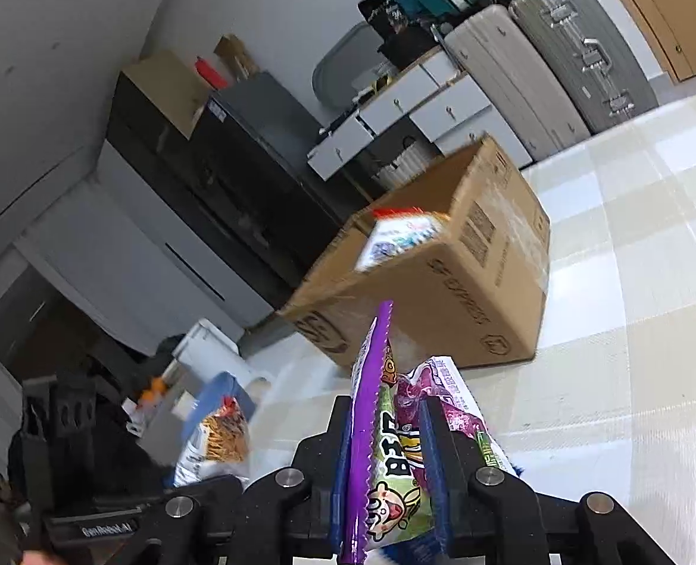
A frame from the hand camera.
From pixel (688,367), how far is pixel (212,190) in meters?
2.97 meters.
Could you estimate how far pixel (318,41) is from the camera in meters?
2.02 meters.
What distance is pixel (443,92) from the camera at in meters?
1.47 meters.
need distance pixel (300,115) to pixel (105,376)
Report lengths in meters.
3.75 meters.
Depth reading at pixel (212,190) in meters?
2.70 meters.
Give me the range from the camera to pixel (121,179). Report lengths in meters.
3.14 meters.
